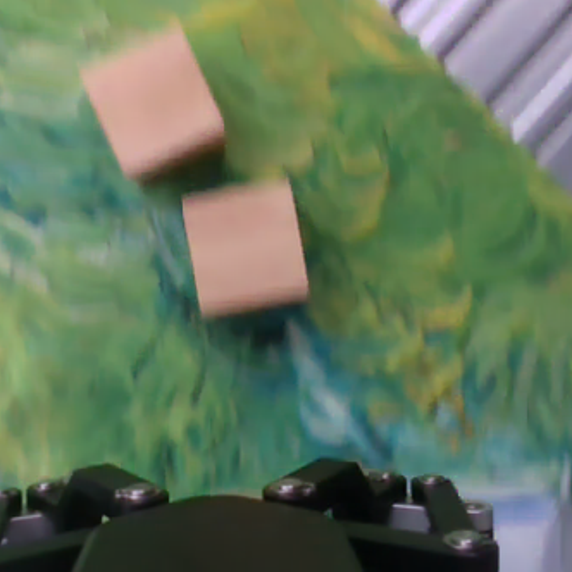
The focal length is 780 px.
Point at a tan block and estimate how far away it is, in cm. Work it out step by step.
Position in the image: (242, 217)
Edges: (235, 186), (257, 308)
Span in pixels = sqrt((257 - 235)^2 + (308 - 186)^2) = 124 px
Actual span: about 6.7 cm
Depth = focal length * actual span / span in pixels = 780 * 6.7 / 124 = 42.1 cm
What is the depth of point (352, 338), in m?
0.475
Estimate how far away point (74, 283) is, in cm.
46.9
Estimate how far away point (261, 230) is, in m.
0.417
